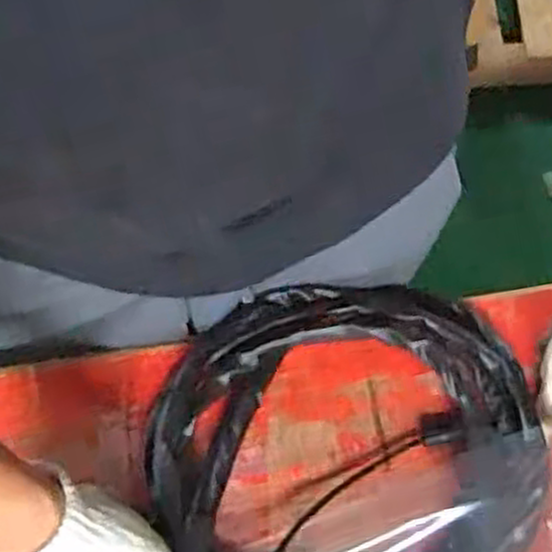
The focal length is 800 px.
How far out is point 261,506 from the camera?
0.551 metres

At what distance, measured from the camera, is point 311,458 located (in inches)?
22.01

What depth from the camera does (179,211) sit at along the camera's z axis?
0.402 metres

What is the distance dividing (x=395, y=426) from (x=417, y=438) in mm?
18

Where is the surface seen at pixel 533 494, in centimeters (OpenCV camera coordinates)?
(17.0, 14.4, 51.1)

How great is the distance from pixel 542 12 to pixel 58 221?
1308mm

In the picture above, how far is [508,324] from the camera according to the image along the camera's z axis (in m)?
0.612

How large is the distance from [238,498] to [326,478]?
2.48 inches

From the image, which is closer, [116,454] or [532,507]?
[532,507]

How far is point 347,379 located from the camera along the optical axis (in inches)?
22.74

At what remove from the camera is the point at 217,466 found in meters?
0.525

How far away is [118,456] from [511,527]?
27.3 cm

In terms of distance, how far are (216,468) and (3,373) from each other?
0.579 ft

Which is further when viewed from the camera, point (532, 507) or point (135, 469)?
point (135, 469)

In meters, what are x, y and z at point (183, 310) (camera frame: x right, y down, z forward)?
(-0.062, 0.024, 0.549)

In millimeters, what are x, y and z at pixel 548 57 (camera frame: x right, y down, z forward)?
(494, -391, 1484)

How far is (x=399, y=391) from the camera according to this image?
57.3 centimetres

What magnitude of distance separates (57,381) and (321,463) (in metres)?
0.200

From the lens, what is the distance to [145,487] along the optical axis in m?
0.552

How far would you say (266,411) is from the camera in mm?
579
